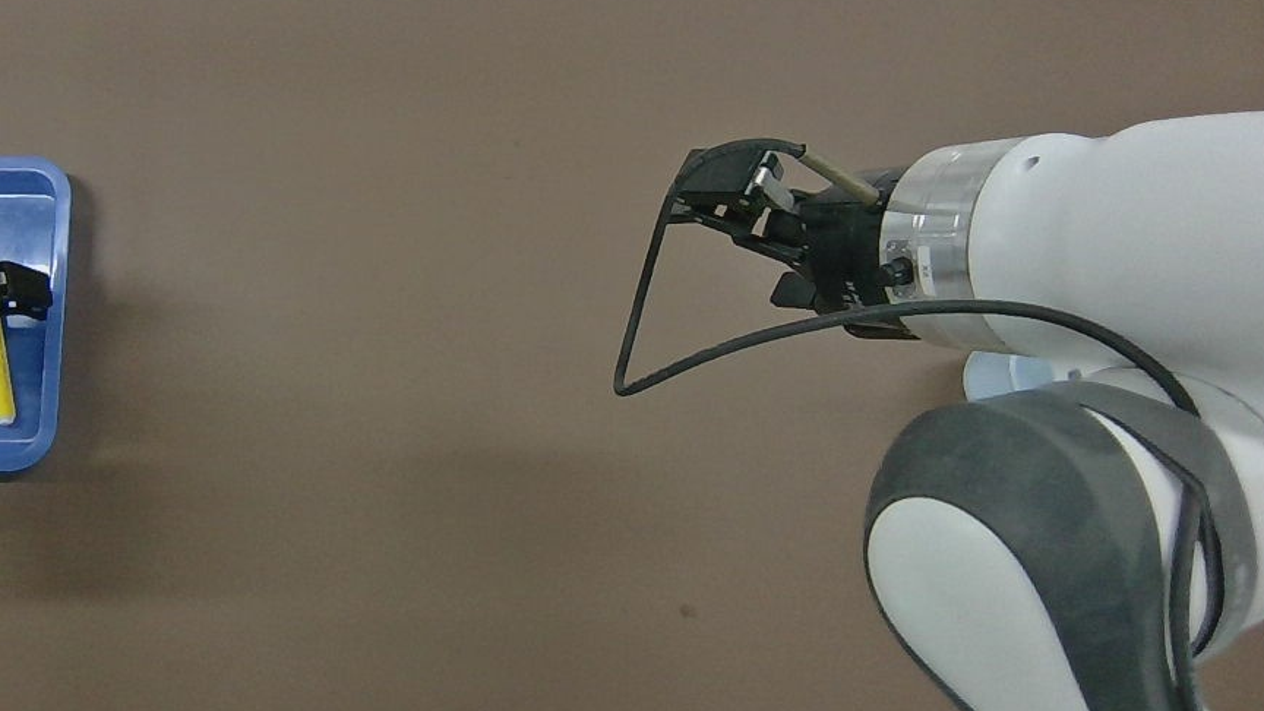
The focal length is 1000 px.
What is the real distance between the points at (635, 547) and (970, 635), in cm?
56.2
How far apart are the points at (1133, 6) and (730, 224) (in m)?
0.664
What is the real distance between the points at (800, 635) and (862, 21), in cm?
55.7
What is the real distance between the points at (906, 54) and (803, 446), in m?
0.377
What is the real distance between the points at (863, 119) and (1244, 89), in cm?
35.4
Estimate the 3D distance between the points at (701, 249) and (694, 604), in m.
0.309
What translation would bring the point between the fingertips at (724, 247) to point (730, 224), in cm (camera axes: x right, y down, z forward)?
-1.3, -0.6, -7.4
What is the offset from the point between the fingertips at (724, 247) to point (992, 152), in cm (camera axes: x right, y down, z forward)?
6.2, -2.1, -20.4
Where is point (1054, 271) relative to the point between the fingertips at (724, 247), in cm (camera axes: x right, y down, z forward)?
6.4, 2.8, -24.5
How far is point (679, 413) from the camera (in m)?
0.876
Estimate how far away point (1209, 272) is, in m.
0.305
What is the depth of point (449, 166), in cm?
90.0
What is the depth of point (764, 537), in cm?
86.1
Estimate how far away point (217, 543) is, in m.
0.853
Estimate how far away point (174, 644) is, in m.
0.842
